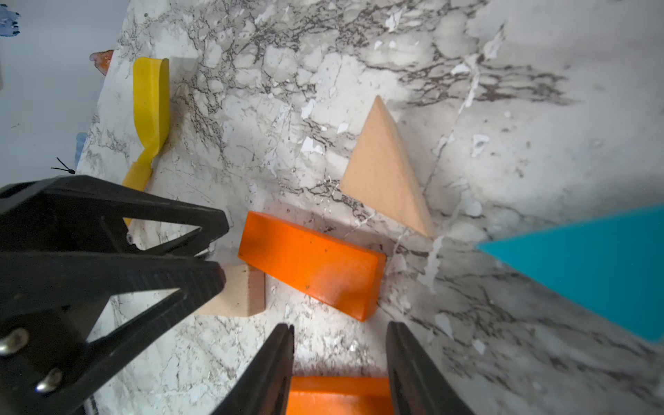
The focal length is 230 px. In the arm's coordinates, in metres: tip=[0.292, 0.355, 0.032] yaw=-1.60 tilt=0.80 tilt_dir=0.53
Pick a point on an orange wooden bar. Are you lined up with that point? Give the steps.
Orange wooden bar: at (333, 270)
Where the gripper would land, going straight down: (354, 326)
Gap right in the image ≈ -0.004 m
Gap up in the image ≈ 0.025 m
Image right, in the arm's axes = (cos(yaw), sin(yaw)) = (cos(-1.60), sin(-1.60)) = (-0.029, -1.000)
Image up, in the arm's axes = (-sin(yaw), cos(yaw)) = (1.000, -0.029)
Move = gap right * image right + gap up * image up = -0.004 * (-0.029, -1.000) + 0.025 * (1.000, -0.029) = (0.025, 0.003) m
Target = tip + move = (0.292, 0.355) + (0.025, 0.003) = (0.317, 0.358) m
Distance to move = sqrt(0.025^2 + 0.003^2) = 0.025 m
Lined up (within 0.02 m)? 0.025 >= 0.02, so no
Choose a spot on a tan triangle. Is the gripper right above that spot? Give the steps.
Tan triangle: at (379, 180)
Where the gripper would land, going straight down: (354, 326)
Gap right in the image ≈ 0.023 m
Gap up in the image ≈ 0.058 m
Image right, in the arm's axes = (cos(yaw), sin(yaw)) = (cos(-1.60), sin(-1.60)) = (-0.029, -1.000)
Image up, in the arm's axes = (-sin(yaw), cos(yaw)) = (1.000, -0.029)
Move = gap right * image right + gap up * image up = 0.023 * (-0.029, -1.000) + 0.058 * (1.000, -0.029) = (0.057, -0.025) m
Target = tip + move = (0.292, 0.355) + (0.057, -0.025) = (0.349, 0.330) m
Distance to move = sqrt(0.057^2 + (-0.025)^2) = 0.062 m
Lined up (within 0.02 m)? 0.062 >= 0.02, so no
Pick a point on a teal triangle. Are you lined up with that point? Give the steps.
Teal triangle: at (598, 261)
Where the gripper would land, going straight down: (354, 326)
Gap right in the image ≈ 0.079 m
Gap up in the image ≈ 0.030 m
Image right, in the arm's axes = (cos(yaw), sin(yaw)) = (cos(-1.60), sin(-1.60)) = (-0.029, -1.000)
Image up, in the arm's axes = (-sin(yaw), cos(yaw)) = (1.000, -0.029)
Move = gap right * image right + gap up * image up = 0.079 * (-0.029, -1.000) + 0.030 * (1.000, -0.029) = (0.028, -0.080) m
Target = tip + move = (0.292, 0.355) + (0.028, -0.080) = (0.320, 0.275) m
Distance to move = sqrt(0.028^2 + (-0.080)^2) = 0.085 m
Lined up (within 0.02 m)? 0.085 >= 0.02, so no
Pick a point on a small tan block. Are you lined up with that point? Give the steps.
Small tan block: at (240, 300)
Where the gripper would land, going straight down: (354, 326)
Gap right in the image ≈ -0.063 m
Gap up in the image ≈ 0.007 m
Image right, in the arm's axes = (cos(yaw), sin(yaw)) = (cos(-1.60), sin(-1.60)) = (-0.029, -1.000)
Image up, in the arm's axes = (-sin(yaw), cos(yaw)) = (1.000, -0.029)
Move = gap right * image right + gap up * image up = -0.063 * (-0.029, -1.000) + 0.007 * (1.000, -0.029) = (0.009, 0.063) m
Target = tip + move = (0.292, 0.355) + (0.009, 0.063) = (0.301, 0.418) m
Distance to move = sqrt(0.009^2 + 0.063^2) = 0.064 m
Lined up (within 0.02 m)? 0.064 >= 0.02, so no
